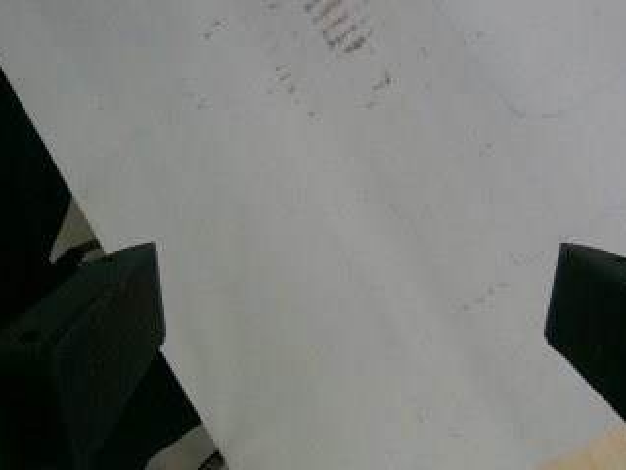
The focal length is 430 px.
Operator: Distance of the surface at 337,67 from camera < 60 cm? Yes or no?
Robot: Yes.
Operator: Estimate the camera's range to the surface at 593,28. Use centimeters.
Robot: 27.9 cm.
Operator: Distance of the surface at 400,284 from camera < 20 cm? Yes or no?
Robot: No.
